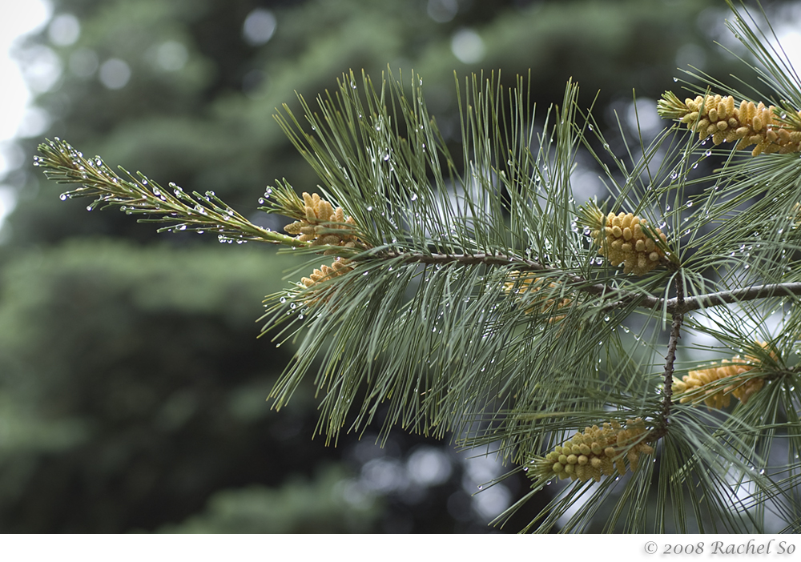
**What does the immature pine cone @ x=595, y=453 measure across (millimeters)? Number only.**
25

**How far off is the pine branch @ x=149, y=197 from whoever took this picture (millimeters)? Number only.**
401

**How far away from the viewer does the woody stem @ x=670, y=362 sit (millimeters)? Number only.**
402

